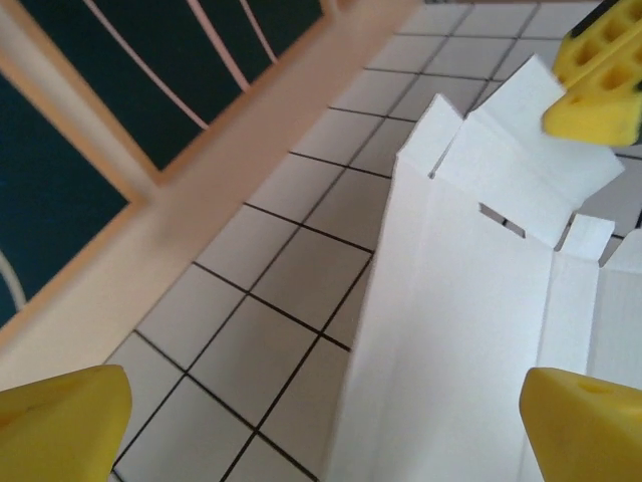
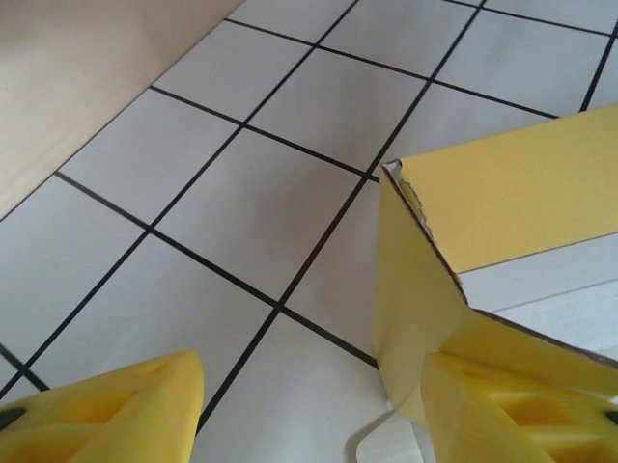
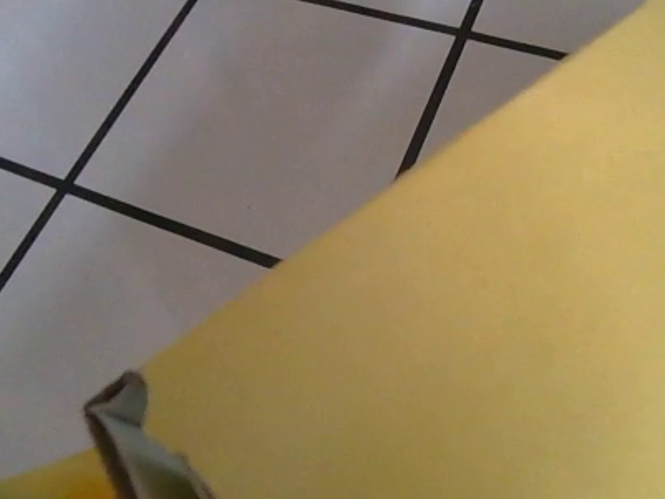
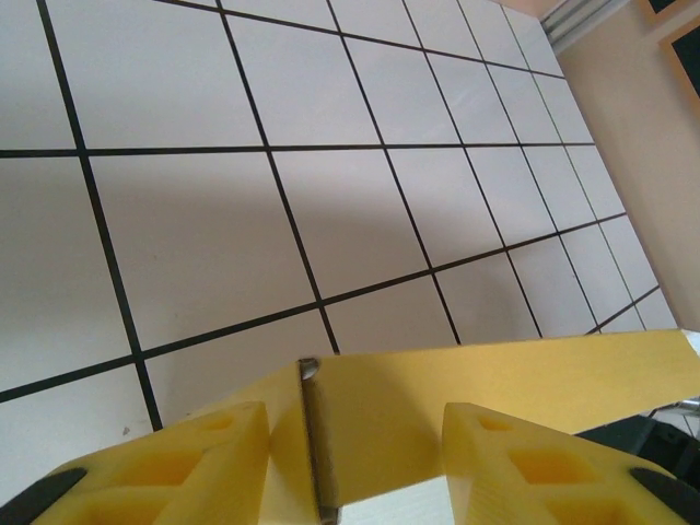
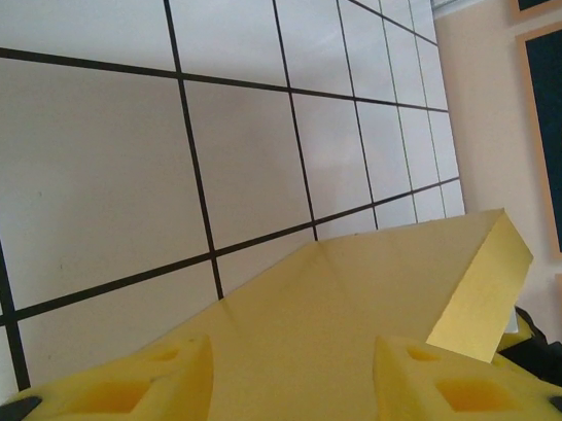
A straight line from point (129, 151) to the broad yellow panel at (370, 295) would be thirteen centimetres long.
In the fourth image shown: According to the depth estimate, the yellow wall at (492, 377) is twelve centimetres from the camera.
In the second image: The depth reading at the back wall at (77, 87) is twenty-six centimetres.
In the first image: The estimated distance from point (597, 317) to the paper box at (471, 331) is thirteen centimetres.
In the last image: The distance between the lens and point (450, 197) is fifty-six centimetres.
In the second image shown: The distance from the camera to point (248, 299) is twenty-one centimetres.
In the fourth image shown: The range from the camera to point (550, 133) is fifty centimetres.
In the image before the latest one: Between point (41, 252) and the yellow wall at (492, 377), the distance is eighteen centimetres.
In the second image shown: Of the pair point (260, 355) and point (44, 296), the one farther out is point (44, 296).
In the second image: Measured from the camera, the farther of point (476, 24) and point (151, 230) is point (476, 24).
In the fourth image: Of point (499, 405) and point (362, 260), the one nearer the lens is point (499, 405).
